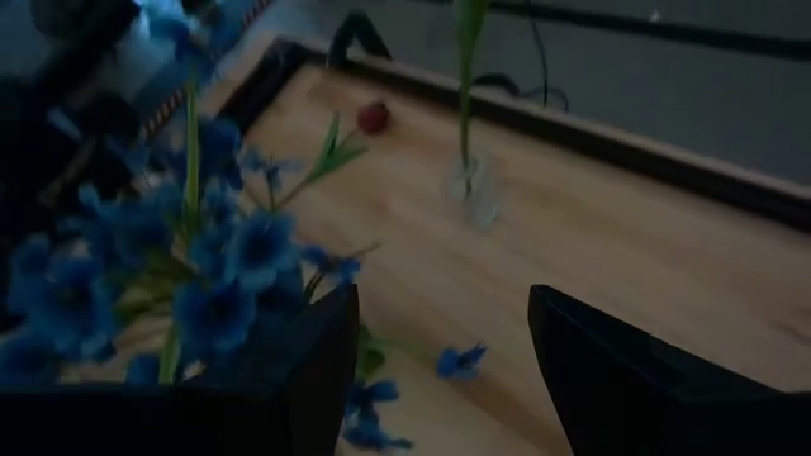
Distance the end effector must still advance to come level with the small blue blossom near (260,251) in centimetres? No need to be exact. approximately 7 centimeters
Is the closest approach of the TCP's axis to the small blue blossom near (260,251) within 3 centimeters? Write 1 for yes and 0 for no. 0
